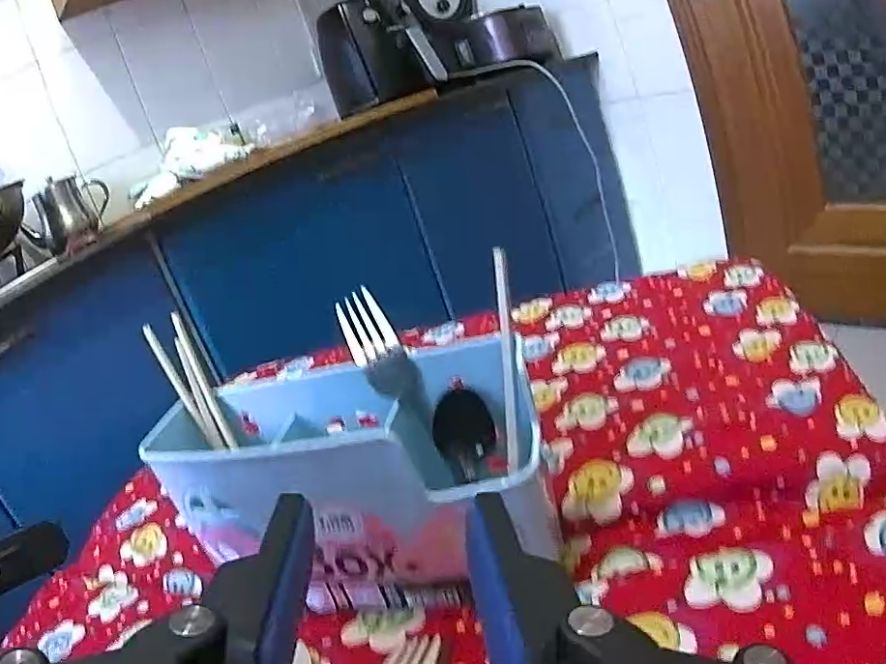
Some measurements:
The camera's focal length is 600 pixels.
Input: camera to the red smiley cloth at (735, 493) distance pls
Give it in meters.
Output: about 0.26 meters
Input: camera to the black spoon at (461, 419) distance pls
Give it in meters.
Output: about 0.28 meters
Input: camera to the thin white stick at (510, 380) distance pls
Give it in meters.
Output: about 0.26 meters
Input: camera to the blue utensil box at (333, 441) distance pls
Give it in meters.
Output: about 0.23 meters
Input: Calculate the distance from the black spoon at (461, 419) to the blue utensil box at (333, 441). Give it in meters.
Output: about 0.07 meters
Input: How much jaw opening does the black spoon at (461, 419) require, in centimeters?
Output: about 3 centimeters
